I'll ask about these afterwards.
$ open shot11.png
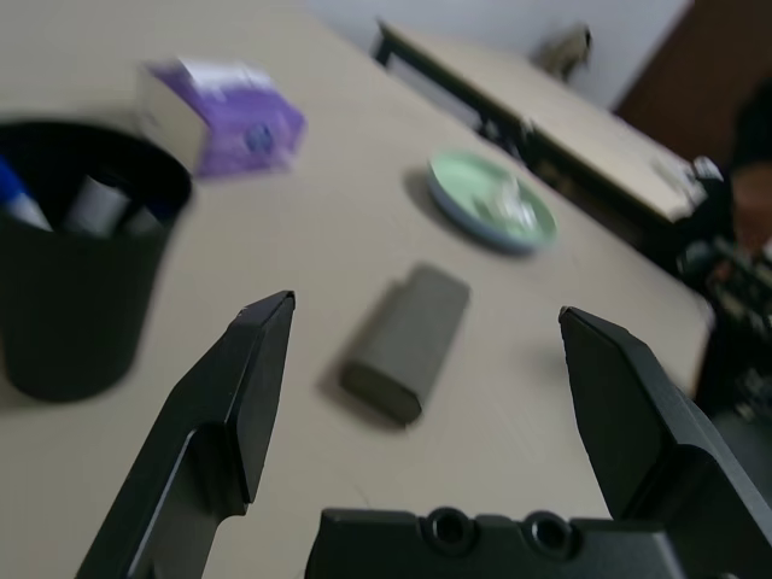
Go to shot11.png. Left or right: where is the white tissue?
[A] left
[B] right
A
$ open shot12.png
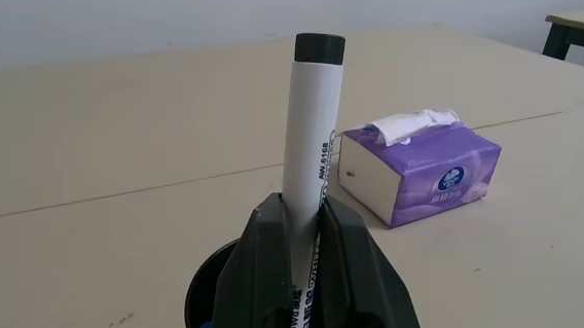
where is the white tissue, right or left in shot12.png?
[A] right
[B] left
A
